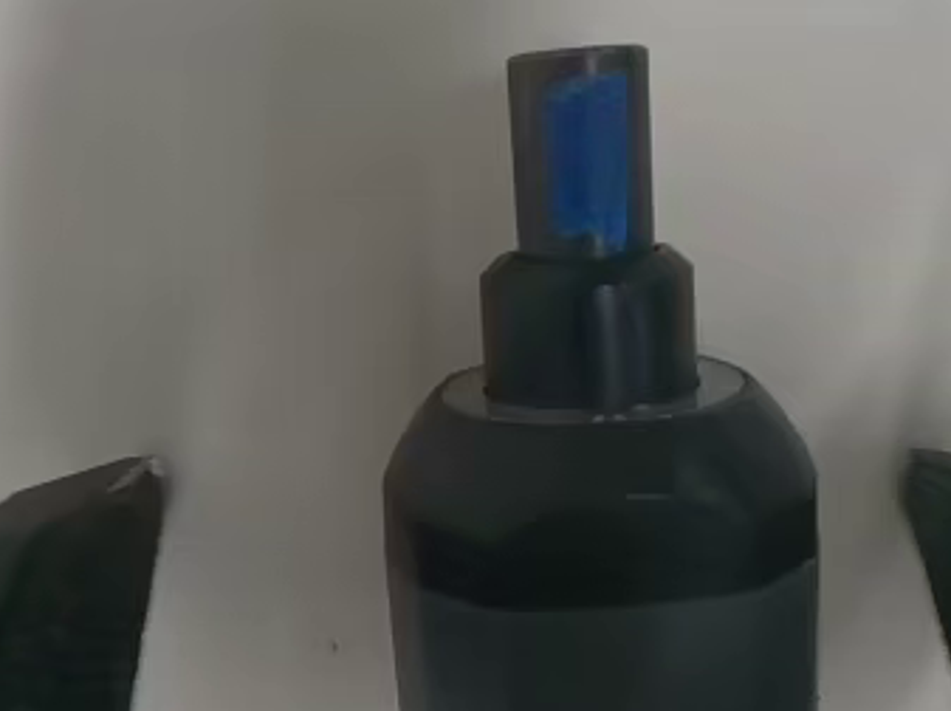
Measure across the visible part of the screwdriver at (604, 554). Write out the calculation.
Physical size ≈ 3.2 cm
Opposite edges: (388, 557), (817, 553)
Apparent size = √((817 − 388)² + (557 − 553)²) = 429 px
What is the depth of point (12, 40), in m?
0.092
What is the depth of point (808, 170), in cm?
9.4
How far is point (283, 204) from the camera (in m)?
0.095
